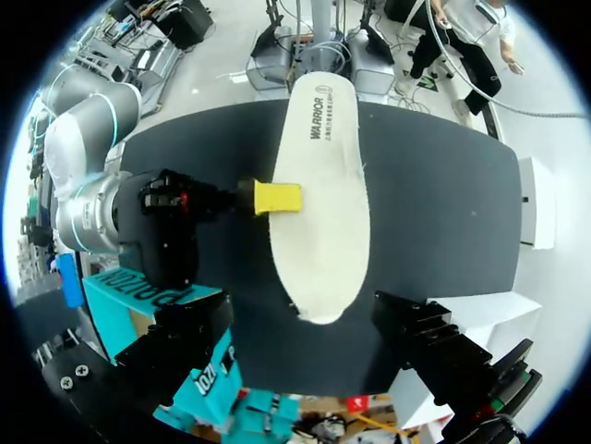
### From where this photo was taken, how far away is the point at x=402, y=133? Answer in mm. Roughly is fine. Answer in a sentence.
I'd estimate 308 mm.

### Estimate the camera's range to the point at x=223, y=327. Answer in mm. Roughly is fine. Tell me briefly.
Approximately 86 mm.

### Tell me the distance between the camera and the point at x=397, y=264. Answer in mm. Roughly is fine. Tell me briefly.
Estimated at 324 mm.

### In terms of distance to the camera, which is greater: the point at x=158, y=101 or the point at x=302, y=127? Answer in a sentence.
The point at x=158, y=101 lies farther out.

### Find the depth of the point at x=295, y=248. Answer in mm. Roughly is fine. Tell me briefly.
About 160 mm from the camera.

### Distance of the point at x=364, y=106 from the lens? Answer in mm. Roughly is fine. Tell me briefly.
Looks like 312 mm.

